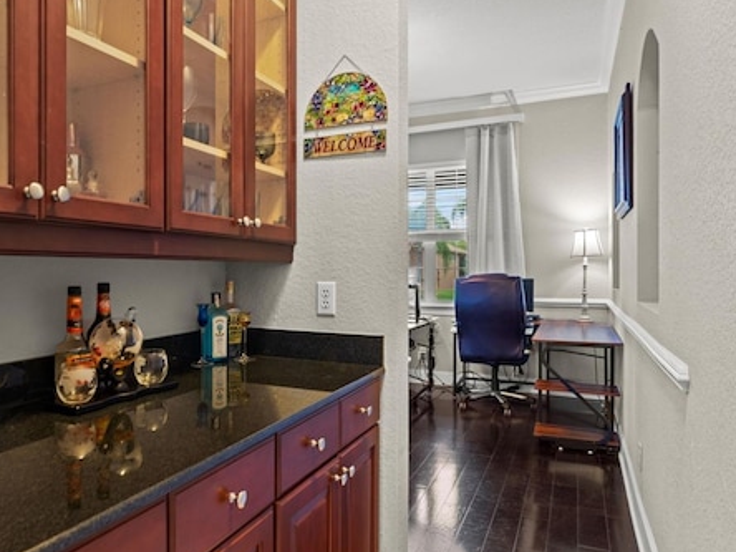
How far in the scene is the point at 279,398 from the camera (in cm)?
135

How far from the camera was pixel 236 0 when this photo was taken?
1528mm

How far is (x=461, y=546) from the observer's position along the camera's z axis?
7.90 ft

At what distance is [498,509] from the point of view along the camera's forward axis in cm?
278

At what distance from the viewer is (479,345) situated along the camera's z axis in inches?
177

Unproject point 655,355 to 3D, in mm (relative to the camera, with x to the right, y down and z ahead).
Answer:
(1009, 280, 2019)

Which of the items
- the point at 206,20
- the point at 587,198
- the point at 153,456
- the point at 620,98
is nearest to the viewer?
the point at 153,456

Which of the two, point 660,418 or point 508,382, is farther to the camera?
point 508,382

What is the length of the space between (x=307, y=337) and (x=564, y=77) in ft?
13.1

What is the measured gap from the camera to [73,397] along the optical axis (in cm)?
120

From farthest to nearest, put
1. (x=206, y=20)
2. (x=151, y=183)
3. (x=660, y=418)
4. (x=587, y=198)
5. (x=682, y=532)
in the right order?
(x=587, y=198), (x=660, y=418), (x=682, y=532), (x=206, y=20), (x=151, y=183)

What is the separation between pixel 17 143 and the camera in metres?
0.91

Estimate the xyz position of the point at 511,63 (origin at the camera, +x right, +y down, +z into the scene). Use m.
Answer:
(1.14, -1.71, 4.42)

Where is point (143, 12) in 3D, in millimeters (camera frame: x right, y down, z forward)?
(-531, -622, 1208)

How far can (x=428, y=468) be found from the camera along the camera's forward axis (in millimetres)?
3295

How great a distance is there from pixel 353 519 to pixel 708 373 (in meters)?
1.00

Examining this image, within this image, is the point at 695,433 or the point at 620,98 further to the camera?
the point at 620,98

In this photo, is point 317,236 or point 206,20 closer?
point 206,20

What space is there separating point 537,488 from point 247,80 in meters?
2.63

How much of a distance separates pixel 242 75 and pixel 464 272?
13.7ft

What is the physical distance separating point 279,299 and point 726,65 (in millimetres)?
1401

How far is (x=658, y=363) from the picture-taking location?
6.59 feet

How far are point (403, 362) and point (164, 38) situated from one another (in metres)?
1.22
